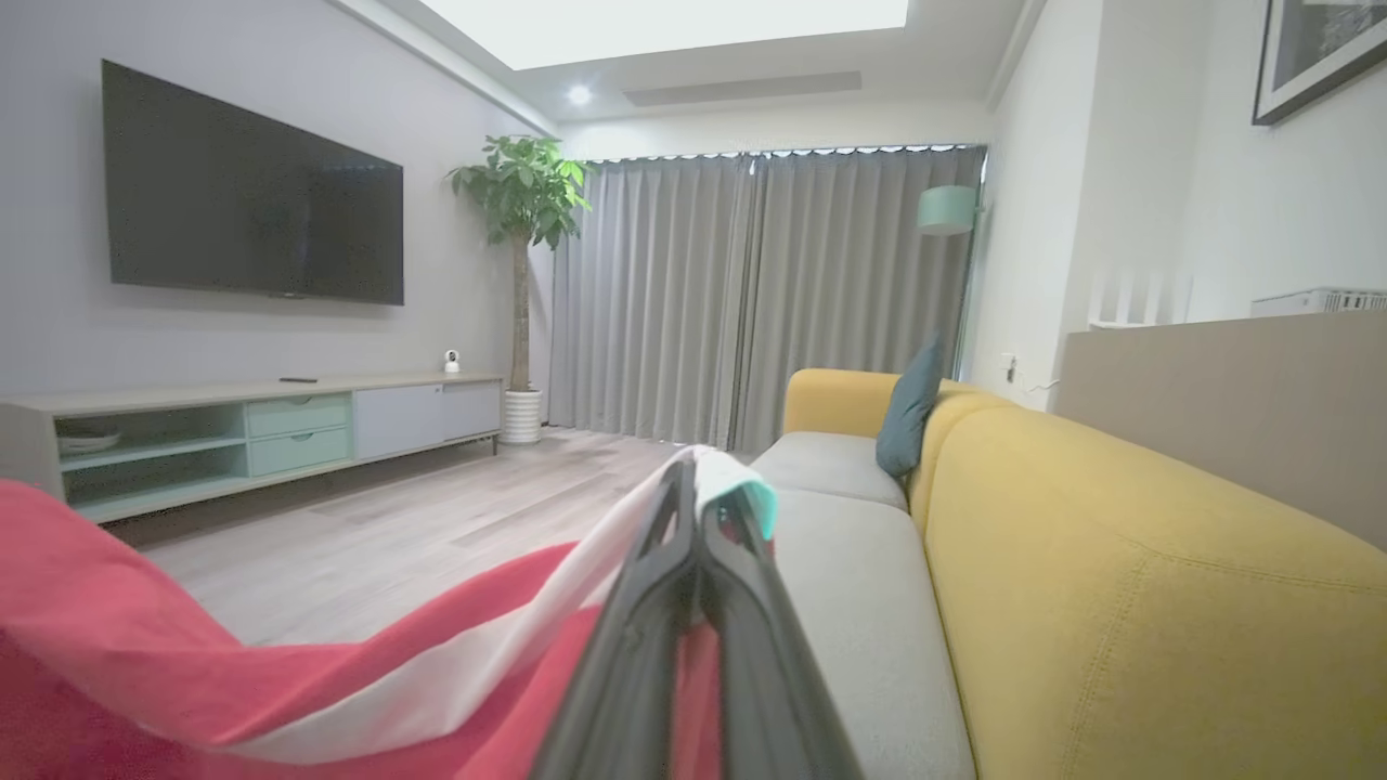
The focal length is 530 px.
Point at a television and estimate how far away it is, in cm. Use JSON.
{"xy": [248, 200], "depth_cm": 209.8}
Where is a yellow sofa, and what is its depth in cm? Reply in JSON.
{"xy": [1094, 584], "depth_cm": 49.0}
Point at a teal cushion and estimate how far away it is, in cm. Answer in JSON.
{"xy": [911, 405], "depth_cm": 176.7}
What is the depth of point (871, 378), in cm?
286.7
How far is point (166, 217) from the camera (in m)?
1.844
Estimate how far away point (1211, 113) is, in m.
1.336
